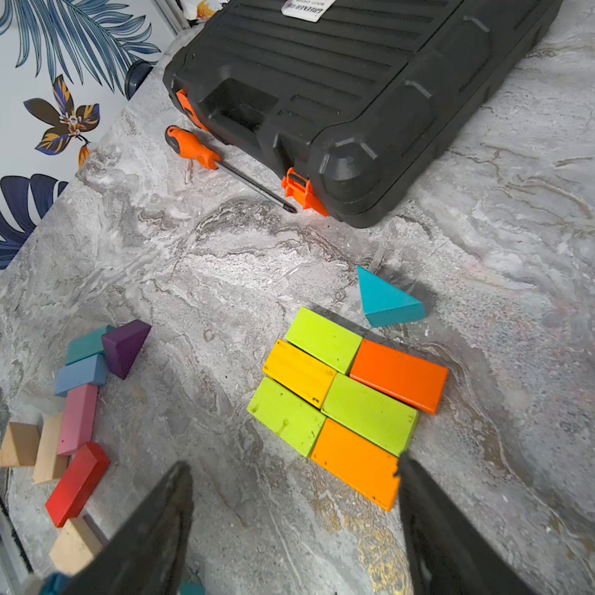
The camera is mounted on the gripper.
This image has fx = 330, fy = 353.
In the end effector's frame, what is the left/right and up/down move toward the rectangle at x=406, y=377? 7.3 cm to the right, 6.3 cm down
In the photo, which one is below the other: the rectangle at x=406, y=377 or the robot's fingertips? the robot's fingertips
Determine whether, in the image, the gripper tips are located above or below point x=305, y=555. above
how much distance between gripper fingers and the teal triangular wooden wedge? approximately 16.0 cm
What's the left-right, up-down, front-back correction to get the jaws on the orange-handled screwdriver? 15.2 cm to the left, 5.4 cm up, 40.9 cm forward
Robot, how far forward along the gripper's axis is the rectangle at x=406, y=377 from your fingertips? approximately 11.7 cm
